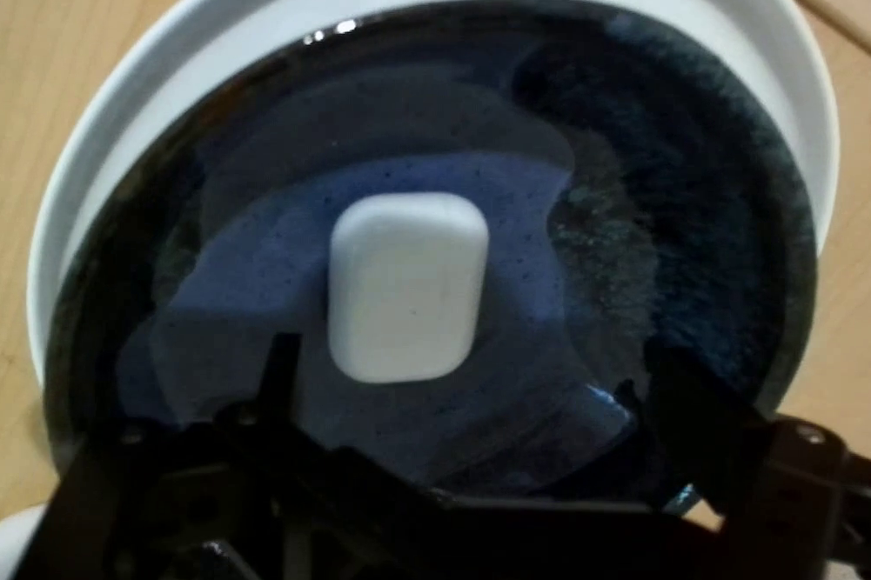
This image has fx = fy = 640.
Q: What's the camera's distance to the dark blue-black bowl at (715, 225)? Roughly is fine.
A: About 16 centimeters.
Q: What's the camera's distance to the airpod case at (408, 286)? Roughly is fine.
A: About 18 centimeters.
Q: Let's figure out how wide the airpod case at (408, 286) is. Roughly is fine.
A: About 4 centimeters.
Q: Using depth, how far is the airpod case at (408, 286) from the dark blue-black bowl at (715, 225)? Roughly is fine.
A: About 8 centimeters.
